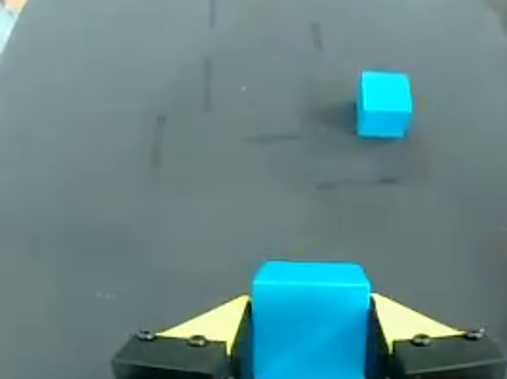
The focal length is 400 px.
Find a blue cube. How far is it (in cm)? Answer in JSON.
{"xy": [385, 94], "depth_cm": 23.9}
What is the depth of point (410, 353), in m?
0.070
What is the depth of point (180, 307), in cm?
20.2
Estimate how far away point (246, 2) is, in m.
0.321
